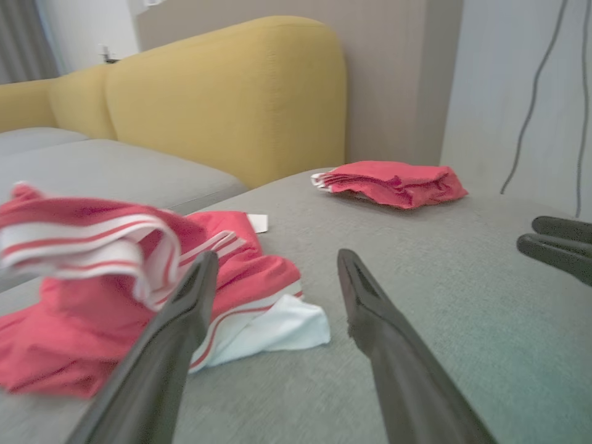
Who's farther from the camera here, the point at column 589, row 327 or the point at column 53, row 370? The point at column 589, row 327
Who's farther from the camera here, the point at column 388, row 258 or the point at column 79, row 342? The point at column 388, row 258
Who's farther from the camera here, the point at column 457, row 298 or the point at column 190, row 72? The point at column 190, row 72
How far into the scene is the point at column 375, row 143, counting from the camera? 88.3cm
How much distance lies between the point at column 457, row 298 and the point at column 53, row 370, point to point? 29.4cm
